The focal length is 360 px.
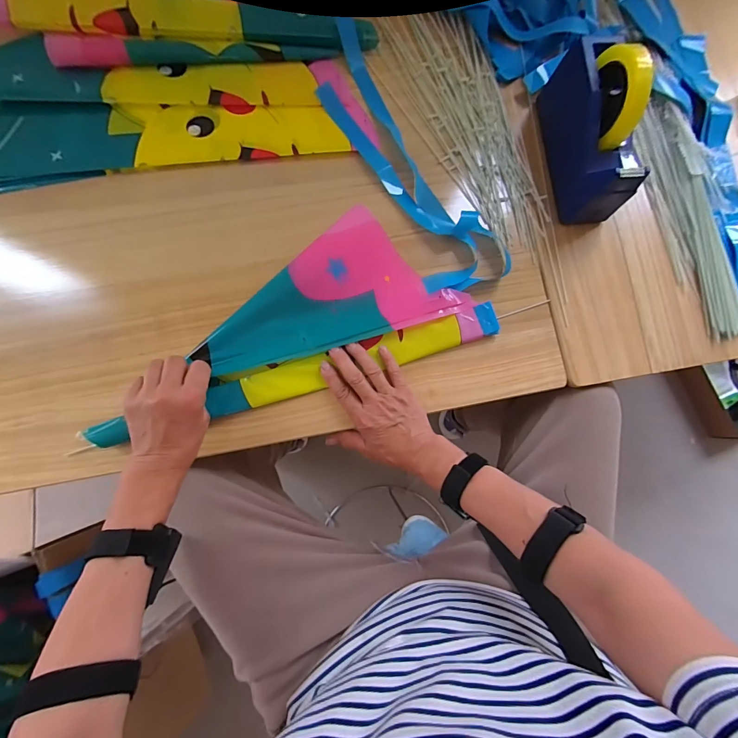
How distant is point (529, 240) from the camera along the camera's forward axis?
1.672 ft

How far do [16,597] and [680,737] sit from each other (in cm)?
87.6

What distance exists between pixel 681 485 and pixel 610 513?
83.0cm

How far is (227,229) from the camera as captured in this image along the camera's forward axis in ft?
1.604

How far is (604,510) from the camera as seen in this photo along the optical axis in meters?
0.465

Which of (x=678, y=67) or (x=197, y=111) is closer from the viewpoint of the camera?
(x=197, y=111)

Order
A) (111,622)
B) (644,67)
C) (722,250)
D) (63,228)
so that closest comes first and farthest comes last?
(111,622) → (644,67) → (63,228) → (722,250)

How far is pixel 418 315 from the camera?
18.64 inches

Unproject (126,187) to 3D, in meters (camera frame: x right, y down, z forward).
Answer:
(-0.327, -0.245, 0.486)

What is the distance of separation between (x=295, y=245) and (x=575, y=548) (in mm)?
454

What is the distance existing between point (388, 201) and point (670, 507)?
1.185 m

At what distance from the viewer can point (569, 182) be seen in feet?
1.584

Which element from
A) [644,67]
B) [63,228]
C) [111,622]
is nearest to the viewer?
[111,622]

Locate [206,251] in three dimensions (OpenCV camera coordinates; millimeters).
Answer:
(-219, -159, 485)

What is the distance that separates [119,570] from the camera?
1.000 ft

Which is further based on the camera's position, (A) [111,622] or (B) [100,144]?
(B) [100,144]

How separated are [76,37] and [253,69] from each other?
225 millimetres

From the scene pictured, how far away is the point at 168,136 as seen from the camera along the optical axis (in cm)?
49.4

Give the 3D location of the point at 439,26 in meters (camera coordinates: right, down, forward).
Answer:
(0.106, -0.516, 0.543)

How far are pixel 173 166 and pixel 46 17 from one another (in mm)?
243

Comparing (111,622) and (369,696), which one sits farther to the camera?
(111,622)

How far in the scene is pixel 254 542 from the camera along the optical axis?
426 mm

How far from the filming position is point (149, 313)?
18.28 inches
